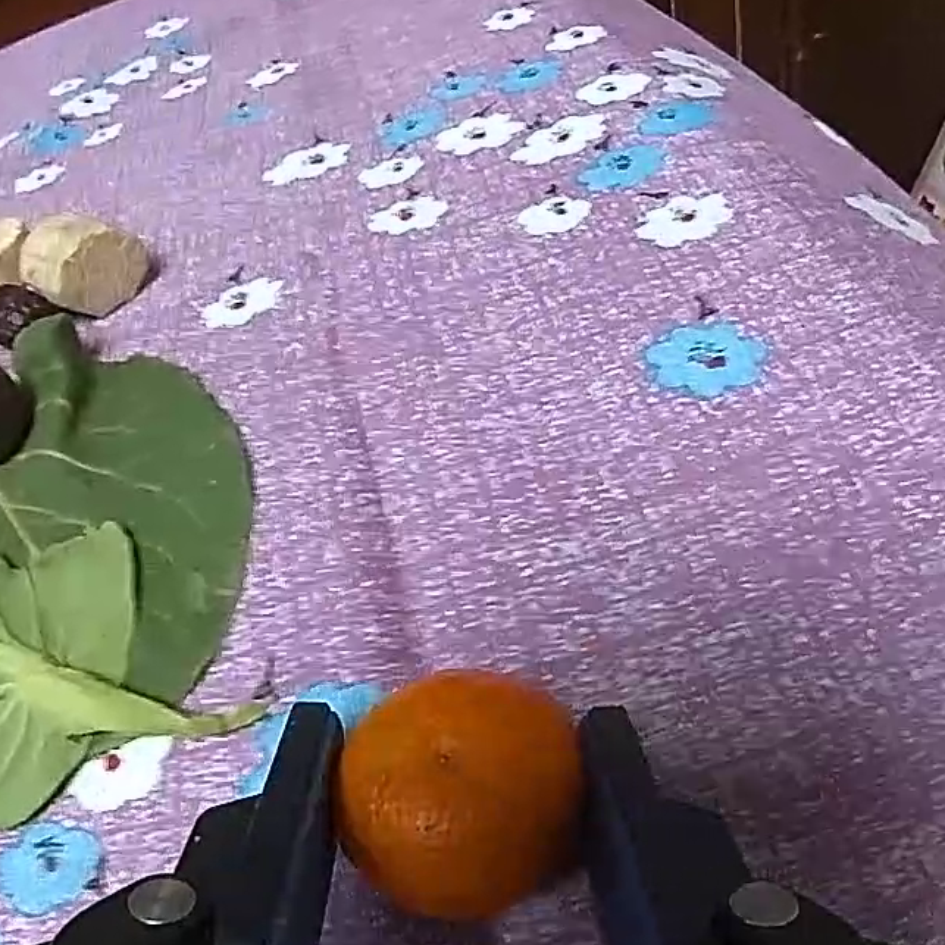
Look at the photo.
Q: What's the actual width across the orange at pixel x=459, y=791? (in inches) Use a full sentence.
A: The estimated width of the orange at pixel x=459, y=791 is 1.2 inches.
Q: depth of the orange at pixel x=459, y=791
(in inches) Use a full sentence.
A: Measured from the camera, the orange at pixel x=459, y=791 is 4.0 inches away.
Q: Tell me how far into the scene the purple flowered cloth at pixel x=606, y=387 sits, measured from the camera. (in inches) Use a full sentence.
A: The distance from the camera to the purple flowered cloth at pixel x=606, y=387 is 6.8 inches.
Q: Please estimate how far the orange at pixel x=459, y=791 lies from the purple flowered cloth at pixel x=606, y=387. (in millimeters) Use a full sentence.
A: distance from the orange at pixel x=459, y=791 to the purple flowered cloth at pixel x=606, y=387 is roughly 95 millimeters
